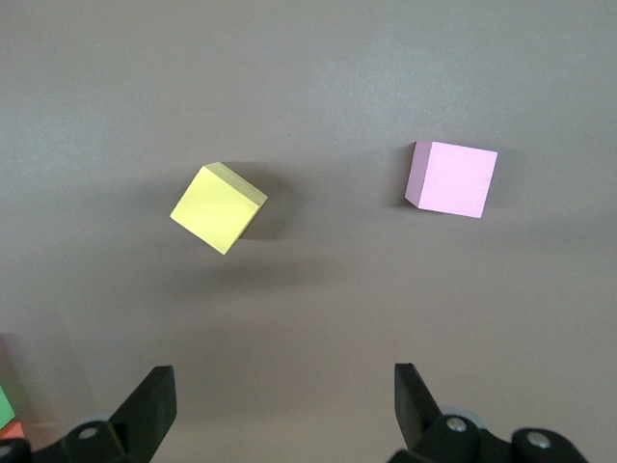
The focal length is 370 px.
<question>Which is nearer in depth, the spot at pixel [448, 428] or the spot at pixel [532, 35]?</question>
<answer>The spot at pixel [448, 428]</answer>
